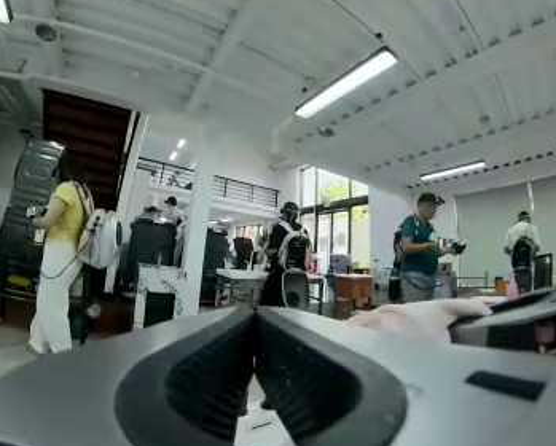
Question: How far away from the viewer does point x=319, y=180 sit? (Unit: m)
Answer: About 5.966 m

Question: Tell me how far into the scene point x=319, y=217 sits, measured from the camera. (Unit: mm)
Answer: About 6070 mm

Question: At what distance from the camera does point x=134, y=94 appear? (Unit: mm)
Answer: About 2326 mm

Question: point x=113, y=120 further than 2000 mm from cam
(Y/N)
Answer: Y

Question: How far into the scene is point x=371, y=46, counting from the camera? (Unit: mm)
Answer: About 1829 mm

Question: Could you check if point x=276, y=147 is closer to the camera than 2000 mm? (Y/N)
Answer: N

